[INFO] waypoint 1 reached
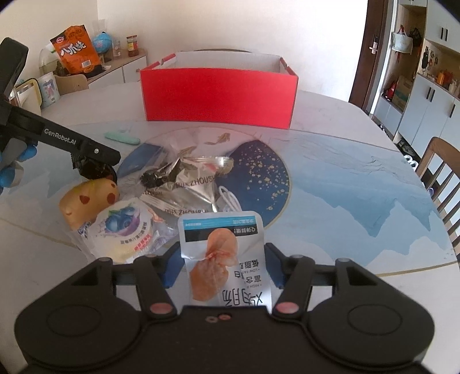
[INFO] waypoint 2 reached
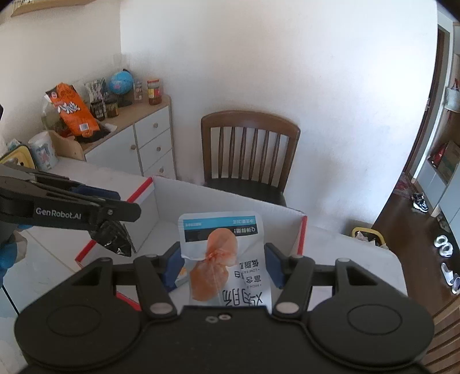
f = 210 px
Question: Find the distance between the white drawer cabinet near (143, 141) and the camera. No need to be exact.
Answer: I'd say 93 cm.

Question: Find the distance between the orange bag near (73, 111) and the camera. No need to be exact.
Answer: I'd say 55 cm.

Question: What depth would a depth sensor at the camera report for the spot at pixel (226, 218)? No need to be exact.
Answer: Depth: 15 cm.

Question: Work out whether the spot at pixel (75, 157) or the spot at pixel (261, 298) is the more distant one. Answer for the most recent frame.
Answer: The spot at pixel (75, 157) is the more distant one.

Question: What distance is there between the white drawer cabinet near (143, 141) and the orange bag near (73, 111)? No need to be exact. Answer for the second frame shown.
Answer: 40 cm or so.

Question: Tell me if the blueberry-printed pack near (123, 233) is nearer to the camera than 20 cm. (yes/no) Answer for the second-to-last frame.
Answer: Yes

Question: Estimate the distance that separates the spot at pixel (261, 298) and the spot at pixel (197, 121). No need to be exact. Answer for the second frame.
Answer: I'd say 108 cm.

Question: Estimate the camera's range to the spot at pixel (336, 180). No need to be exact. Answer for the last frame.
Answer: Roughly 101 cm.

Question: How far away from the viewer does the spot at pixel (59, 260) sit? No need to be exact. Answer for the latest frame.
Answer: I'd estimate 33 cm.

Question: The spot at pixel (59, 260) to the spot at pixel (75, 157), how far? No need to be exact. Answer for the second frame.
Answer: Around 45 cm, point to point.

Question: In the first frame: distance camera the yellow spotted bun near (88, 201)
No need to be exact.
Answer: Maybe 19 cm.

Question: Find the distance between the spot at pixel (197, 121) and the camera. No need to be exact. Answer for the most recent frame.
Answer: About 108 cm.

